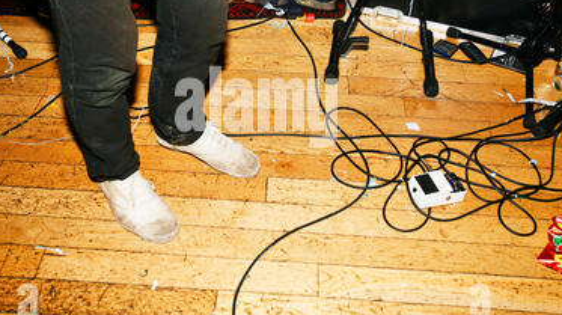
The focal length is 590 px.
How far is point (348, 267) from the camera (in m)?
1.31
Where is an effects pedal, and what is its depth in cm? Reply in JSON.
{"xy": [436, 189], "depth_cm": 140.7}
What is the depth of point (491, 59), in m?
1.79
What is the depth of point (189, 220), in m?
1.39
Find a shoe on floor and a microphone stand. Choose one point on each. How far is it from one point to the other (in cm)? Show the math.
Shoe on floor: pixel (220, 152), depth ≈ 143.3 cm
Microphone stand: pixel (363, 0), depth ≈ 161.9 cm
Offset in the image plane ≈ 55.8 cm
Depth offset = 161.9 - 143.3 = 18.6 cm
Straight-line distance = √(offset in the image plane² + depth offset²) = √(55.8² + 18.6²) = 58.8 cm
